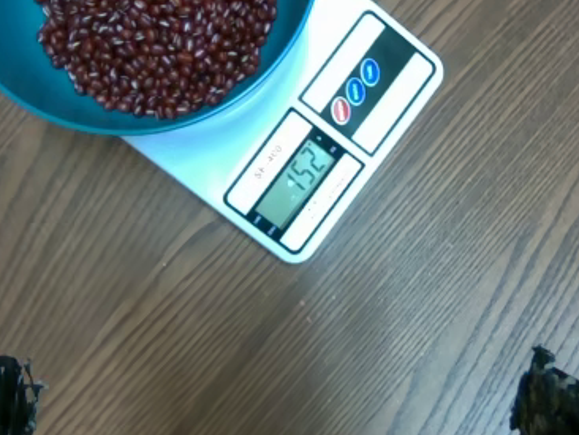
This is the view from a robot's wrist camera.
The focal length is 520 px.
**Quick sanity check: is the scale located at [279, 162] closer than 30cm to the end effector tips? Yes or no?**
yes

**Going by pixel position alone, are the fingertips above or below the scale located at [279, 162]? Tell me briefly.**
The fingertips appear below the scale located at [279, 162] in the 2D image.

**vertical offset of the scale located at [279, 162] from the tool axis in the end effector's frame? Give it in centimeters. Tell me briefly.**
You'd move 3.7cm down.

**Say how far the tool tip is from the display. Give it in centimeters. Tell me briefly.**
I estimate 21.4cm.

